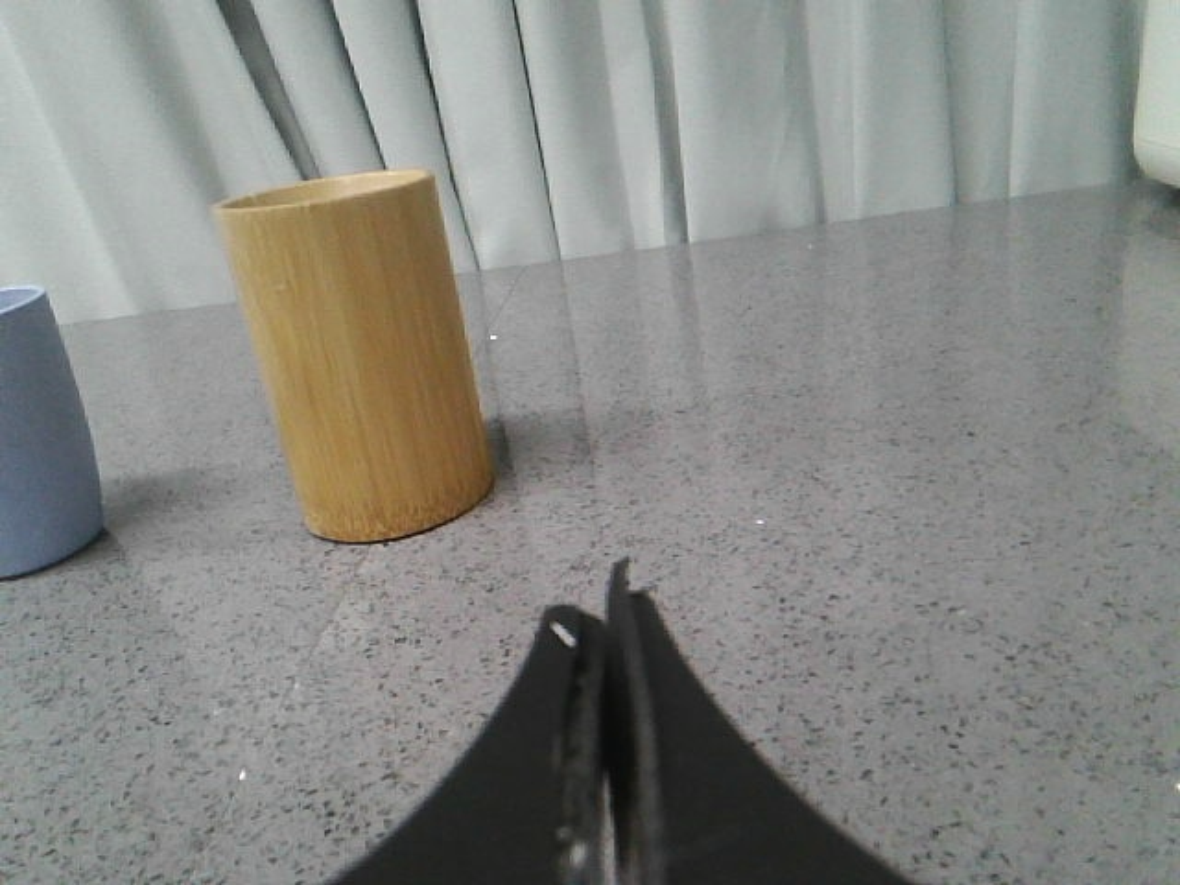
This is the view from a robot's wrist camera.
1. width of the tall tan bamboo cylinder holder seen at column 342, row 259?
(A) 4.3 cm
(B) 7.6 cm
(B)
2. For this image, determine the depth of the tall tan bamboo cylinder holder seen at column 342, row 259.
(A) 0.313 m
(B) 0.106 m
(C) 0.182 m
(A)
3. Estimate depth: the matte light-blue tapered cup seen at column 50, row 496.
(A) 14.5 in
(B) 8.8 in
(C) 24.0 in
(A)
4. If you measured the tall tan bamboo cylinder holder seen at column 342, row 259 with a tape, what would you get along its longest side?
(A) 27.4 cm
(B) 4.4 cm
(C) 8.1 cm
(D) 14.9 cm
(D)
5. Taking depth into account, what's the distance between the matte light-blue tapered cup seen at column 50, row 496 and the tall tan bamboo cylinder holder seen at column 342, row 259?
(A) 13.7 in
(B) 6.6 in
(B)
